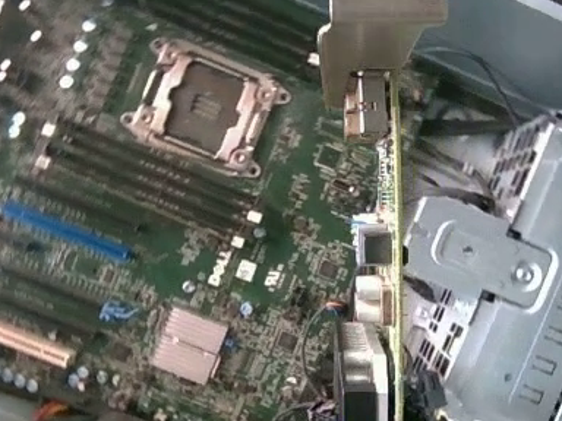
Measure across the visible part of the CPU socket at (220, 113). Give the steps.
Real span ≈ 8.4 cm
Edge pixels: (147, 84), (261, 129)
Span in pixels = √((261 − 147)² + (129 − 84)²) = 123 px
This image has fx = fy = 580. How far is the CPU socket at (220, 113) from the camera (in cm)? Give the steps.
Distance = focal length × real span ÷ span in pixels = 580 × 8.4 ÷ 123 = 39.6 cm
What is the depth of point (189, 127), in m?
0.399
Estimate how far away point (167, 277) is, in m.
0.406
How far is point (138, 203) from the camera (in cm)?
39.5
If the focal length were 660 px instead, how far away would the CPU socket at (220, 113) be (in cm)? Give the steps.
Distance = focal length × real span ÷ span in pixels = 660 × 8.4 ÷ 123 = 45.1 cm
